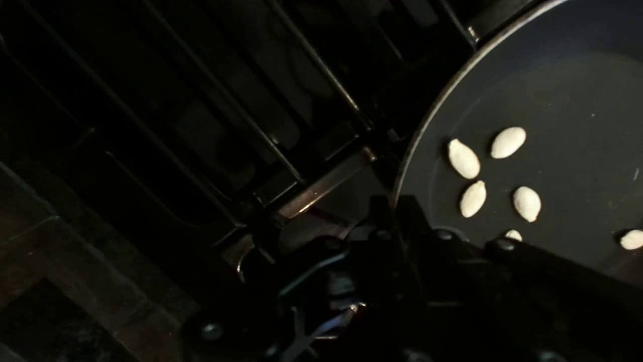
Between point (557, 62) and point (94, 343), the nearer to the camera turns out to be point (557, 62).
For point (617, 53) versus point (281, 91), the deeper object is point (281, 91).
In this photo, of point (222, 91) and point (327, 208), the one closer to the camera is point (222, 91).
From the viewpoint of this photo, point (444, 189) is 19.3 cm away.
